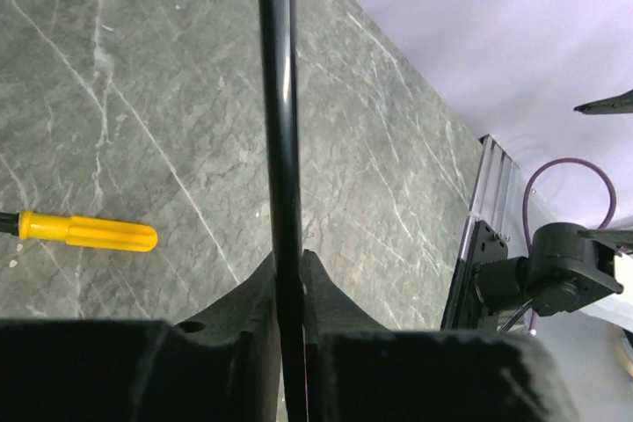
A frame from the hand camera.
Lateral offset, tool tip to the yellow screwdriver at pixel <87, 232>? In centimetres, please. left: 14.3
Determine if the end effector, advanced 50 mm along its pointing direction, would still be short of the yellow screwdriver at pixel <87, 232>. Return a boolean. True
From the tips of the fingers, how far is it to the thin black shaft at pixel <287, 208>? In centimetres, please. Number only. 6.2
